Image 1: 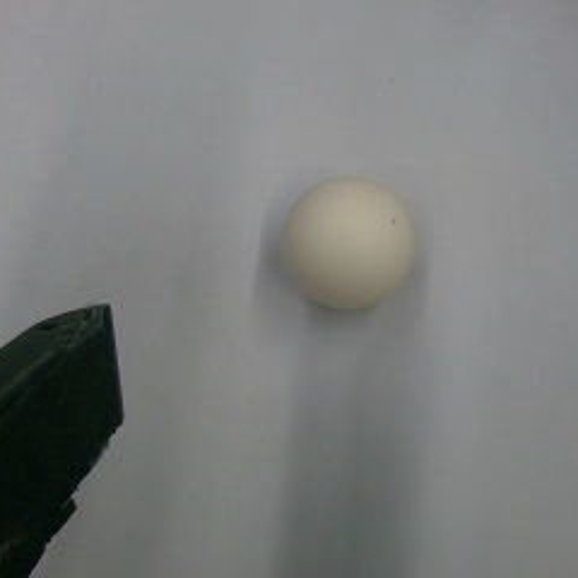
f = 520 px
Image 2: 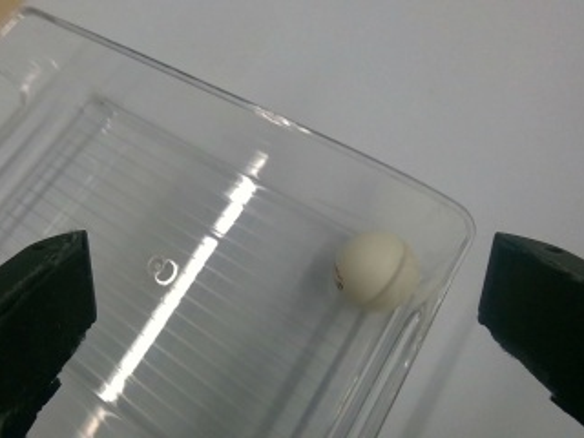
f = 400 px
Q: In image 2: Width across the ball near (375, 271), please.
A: 3.7 cm
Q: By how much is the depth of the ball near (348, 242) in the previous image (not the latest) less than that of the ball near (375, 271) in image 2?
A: 3.6 cm
